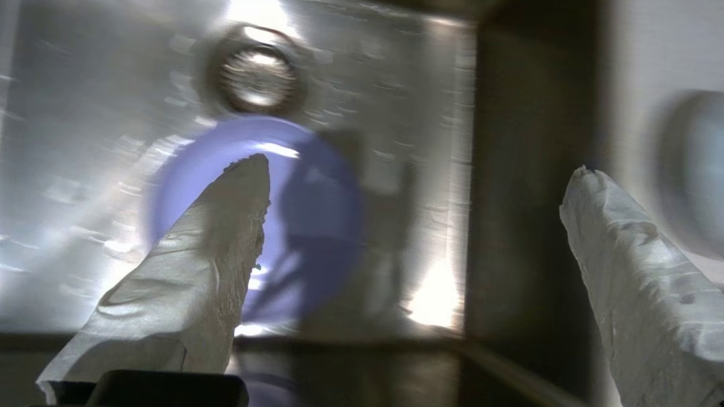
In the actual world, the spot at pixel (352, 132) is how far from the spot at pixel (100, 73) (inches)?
~10.1 inches
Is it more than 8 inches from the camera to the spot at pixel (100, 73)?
Yes
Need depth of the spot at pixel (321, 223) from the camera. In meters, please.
~0.457 meters
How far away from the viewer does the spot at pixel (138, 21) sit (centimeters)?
~43.9 centimeters
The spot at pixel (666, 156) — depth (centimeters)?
~29.2 centimeters
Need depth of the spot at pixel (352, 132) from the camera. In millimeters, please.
~479 millimeters
